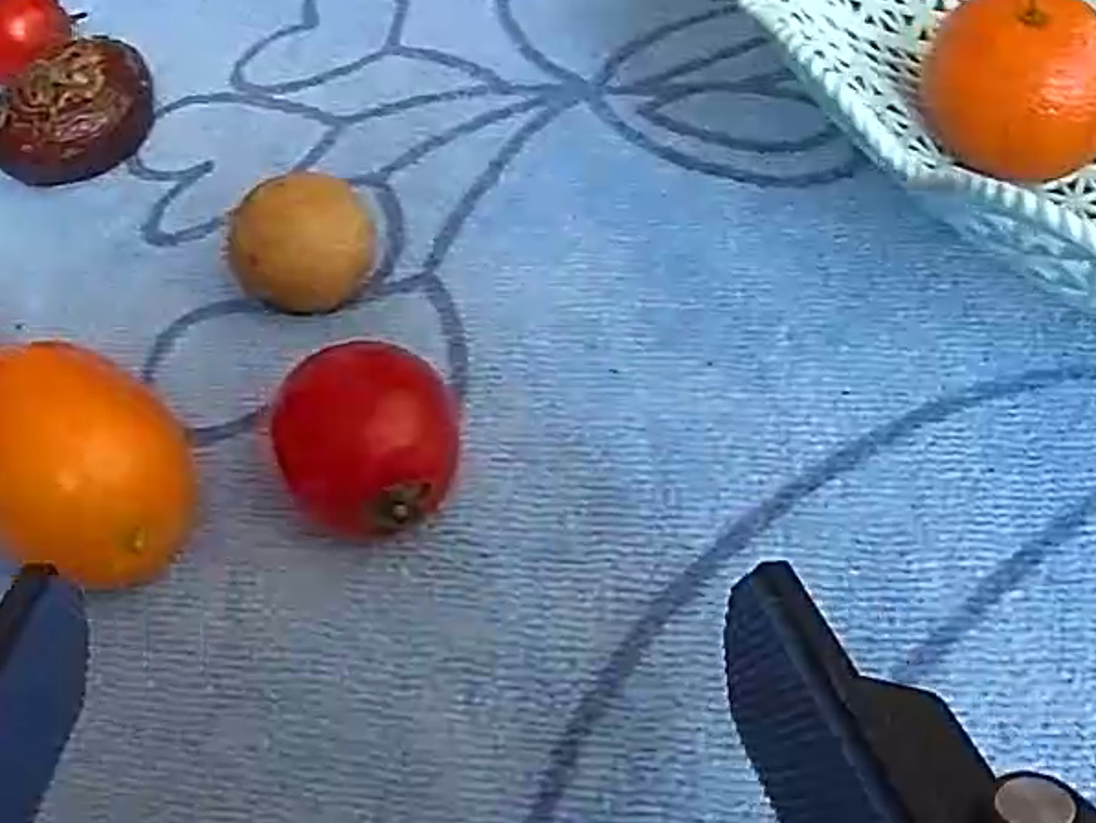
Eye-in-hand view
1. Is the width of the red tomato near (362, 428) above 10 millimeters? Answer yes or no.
yes
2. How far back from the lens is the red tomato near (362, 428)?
around 15.9 centimeters
